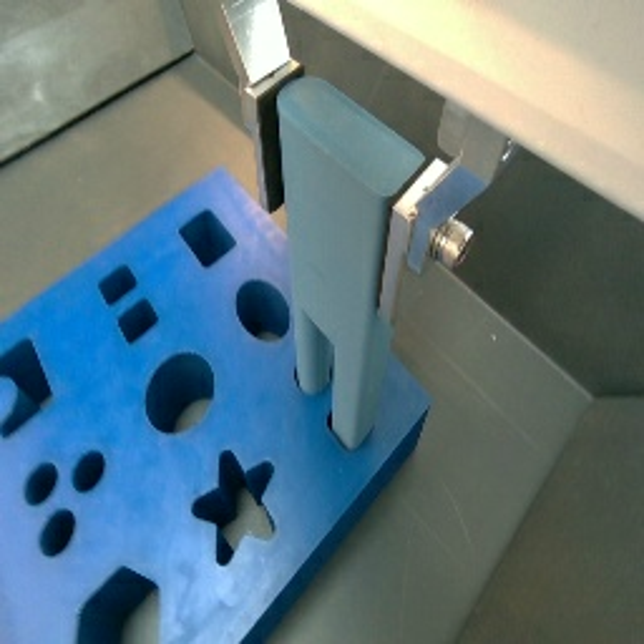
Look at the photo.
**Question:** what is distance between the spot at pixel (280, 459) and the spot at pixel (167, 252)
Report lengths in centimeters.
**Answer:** 16.0

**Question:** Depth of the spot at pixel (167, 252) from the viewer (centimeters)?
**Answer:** 30.3

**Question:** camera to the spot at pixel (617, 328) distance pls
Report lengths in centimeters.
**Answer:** 26.5

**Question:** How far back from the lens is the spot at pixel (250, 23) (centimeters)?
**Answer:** 12.1

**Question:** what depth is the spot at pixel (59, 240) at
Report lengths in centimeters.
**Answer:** 38.3

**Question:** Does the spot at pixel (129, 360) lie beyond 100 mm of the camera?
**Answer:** yep

